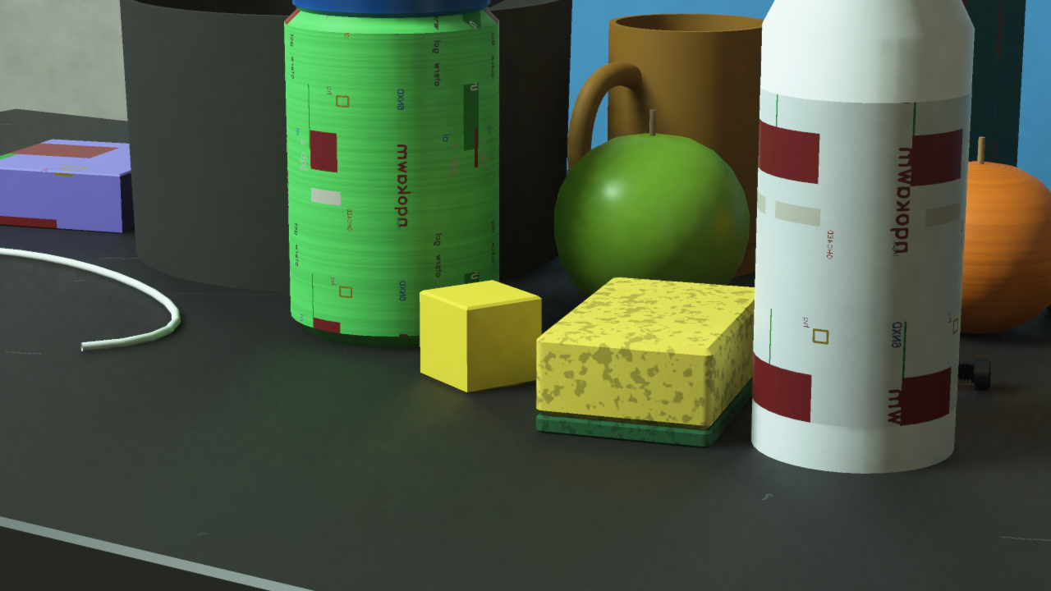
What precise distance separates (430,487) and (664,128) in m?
0.302

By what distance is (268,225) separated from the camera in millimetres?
929

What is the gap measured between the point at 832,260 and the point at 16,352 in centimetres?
32.4

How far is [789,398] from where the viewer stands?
70.5 centimetres

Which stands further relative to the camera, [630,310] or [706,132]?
[706,132]

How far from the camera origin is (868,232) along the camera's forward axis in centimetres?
68.2

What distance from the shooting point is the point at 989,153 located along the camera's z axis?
3.365 feet

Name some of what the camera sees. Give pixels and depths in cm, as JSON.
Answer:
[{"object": "block", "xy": [479, 336], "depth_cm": 78.3}, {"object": "sponge", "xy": [648, 363], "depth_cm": 72.3}]

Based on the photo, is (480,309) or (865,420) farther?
(480,309)

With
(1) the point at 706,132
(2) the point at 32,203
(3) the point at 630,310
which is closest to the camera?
(3) the point at 630,310

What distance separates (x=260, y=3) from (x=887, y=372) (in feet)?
1.597

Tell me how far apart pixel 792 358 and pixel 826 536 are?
7.6 cm

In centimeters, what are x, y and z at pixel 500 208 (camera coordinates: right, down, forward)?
(-1.1, -3.7, 95.2)

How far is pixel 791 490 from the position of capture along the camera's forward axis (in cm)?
68.4

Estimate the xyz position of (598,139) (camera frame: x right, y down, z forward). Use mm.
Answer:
(49, -104, 1496)

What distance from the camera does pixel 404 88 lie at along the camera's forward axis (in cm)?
81.9

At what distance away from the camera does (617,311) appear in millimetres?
765

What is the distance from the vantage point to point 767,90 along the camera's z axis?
69.7cm
